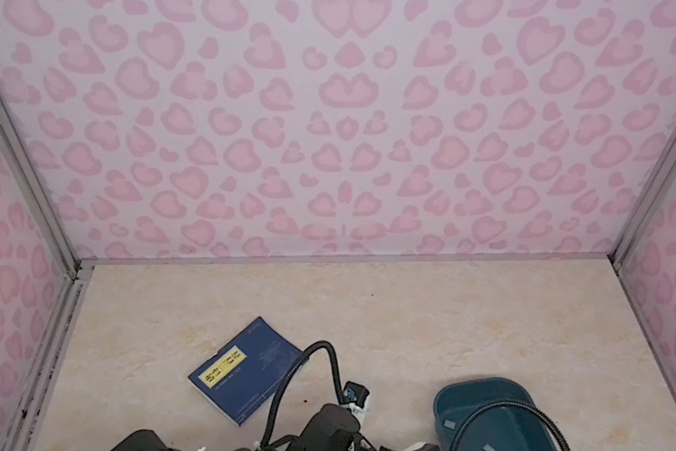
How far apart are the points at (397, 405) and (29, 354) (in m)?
0.718
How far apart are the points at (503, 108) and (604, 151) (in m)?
0.223
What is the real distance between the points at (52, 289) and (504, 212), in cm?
96.2
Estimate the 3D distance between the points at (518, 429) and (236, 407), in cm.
48.0
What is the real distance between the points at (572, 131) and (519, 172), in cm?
11.4
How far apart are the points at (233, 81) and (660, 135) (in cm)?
77.4
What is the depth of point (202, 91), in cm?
98.3
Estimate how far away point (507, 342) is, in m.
1.099
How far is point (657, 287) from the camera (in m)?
1.150
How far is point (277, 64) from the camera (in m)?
0.950
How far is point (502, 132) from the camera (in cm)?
104.4
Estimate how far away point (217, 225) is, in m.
1.198
